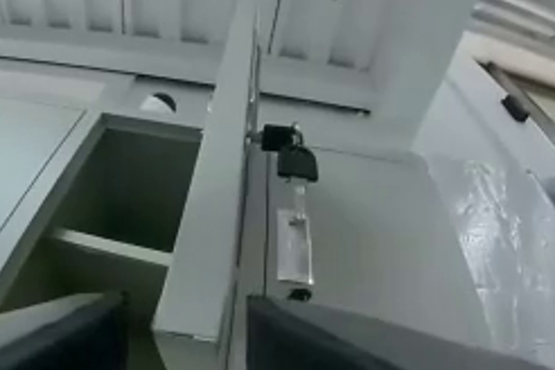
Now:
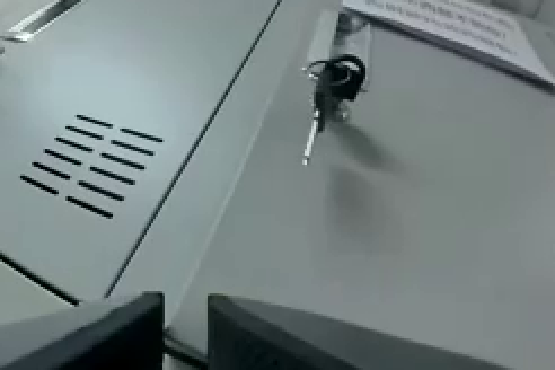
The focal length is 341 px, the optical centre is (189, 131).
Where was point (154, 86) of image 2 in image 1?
out of view
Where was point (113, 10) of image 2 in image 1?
out of view
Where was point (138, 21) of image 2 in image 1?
out of view
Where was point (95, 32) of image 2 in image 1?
out of view
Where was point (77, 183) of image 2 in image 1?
out of view
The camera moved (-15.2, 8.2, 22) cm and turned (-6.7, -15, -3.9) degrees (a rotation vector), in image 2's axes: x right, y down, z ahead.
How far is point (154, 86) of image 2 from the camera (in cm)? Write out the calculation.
Match in image 1: out of view, so can't triangulate
Depth by eye ≈ 23.3 cm
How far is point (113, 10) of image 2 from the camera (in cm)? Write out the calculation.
Match in image 1: out of view, so can't triangulate
Depth by eye ≈ 33.1 cm
